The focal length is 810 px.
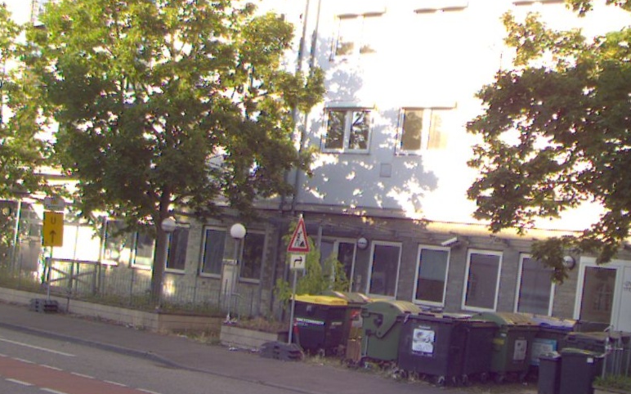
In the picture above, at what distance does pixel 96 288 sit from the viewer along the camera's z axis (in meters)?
24.0

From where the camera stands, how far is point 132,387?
1107 cm

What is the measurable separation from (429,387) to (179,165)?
780 centimetres

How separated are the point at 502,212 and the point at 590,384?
3.95m

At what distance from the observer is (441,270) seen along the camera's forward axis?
2249 cm

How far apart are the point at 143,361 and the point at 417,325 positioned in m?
5.28

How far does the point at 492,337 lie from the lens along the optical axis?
54.1ft

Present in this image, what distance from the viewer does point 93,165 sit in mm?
20210

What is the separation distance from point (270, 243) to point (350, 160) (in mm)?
3670

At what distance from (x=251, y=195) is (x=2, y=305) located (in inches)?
305

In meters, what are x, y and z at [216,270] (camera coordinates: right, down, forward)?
(-3.27, 2.37, 26.95)

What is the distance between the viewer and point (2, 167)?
27.0 metres

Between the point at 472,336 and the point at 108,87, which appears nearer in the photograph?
the point at 472,336

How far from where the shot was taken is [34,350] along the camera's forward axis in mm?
14545

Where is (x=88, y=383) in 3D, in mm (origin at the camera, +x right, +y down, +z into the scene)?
(-3067, 2438, 10920)

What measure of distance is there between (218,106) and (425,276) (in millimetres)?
7469

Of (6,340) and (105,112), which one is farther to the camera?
(105,112)

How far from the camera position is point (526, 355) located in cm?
1689

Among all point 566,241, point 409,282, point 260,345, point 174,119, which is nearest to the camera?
point 566,241

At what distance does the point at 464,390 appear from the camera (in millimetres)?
15164

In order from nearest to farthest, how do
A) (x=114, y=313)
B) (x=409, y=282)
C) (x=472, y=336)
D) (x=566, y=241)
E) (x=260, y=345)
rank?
(x=472, y=336)
(x=566, y=241)
(x=260, y=345)
(x=114, y=313)
(x=409, y=282)

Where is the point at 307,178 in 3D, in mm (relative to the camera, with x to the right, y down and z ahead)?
(-199, -516, 25306)
